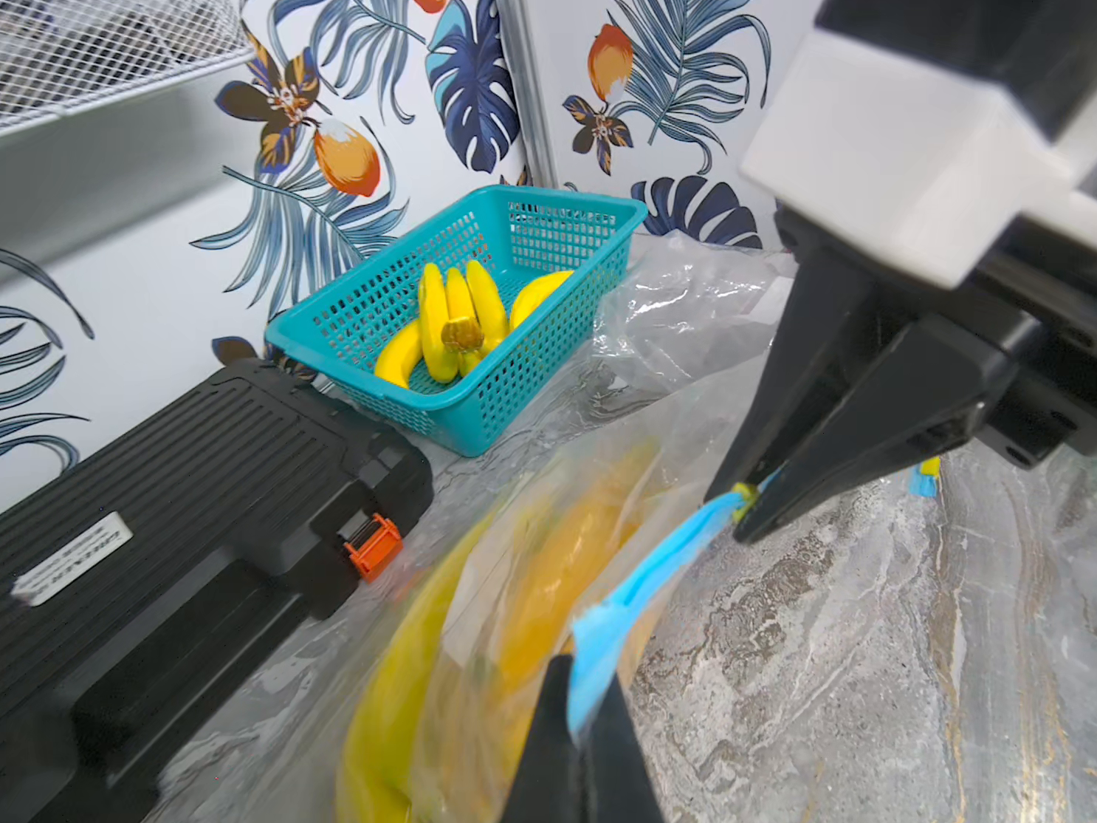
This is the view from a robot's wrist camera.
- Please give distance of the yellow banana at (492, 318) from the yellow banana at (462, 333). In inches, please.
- About 4.2 inches.
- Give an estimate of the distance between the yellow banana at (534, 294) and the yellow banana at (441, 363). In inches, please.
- I get 4.6 inches.
